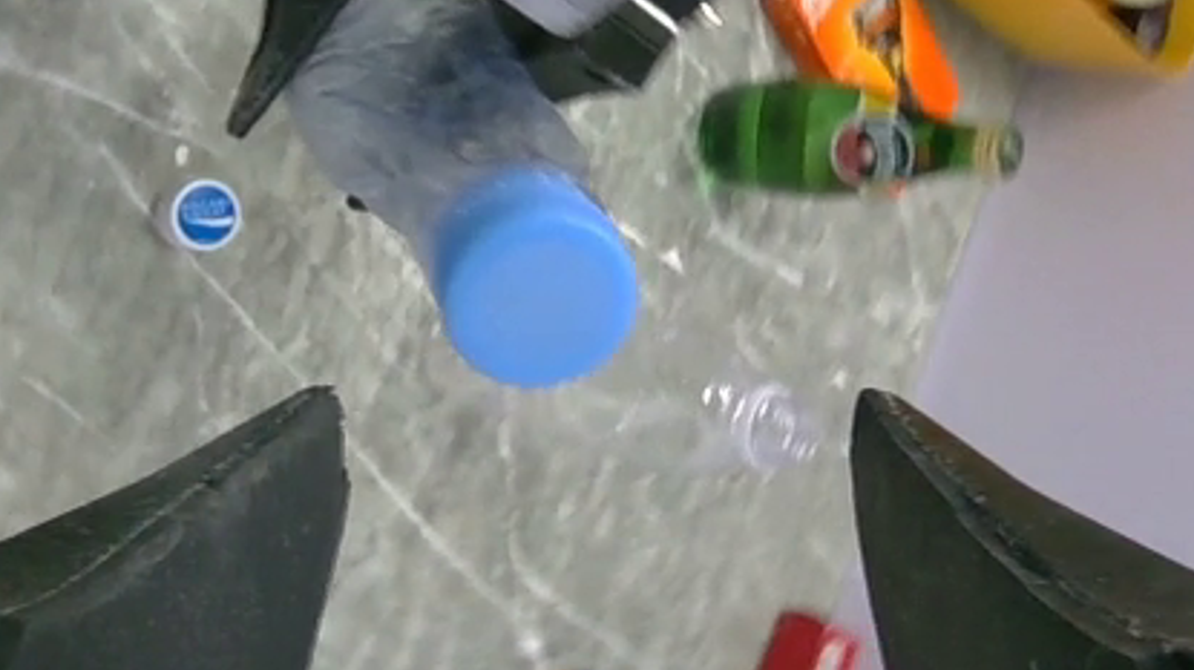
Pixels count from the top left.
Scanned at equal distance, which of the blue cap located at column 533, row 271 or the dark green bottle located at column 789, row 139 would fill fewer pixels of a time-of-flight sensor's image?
the blue cap
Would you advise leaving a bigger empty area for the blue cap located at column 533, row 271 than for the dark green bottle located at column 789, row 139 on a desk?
no
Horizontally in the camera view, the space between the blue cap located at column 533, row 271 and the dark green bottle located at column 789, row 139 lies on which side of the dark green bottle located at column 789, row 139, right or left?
left
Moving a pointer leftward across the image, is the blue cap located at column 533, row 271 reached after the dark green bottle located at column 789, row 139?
yes
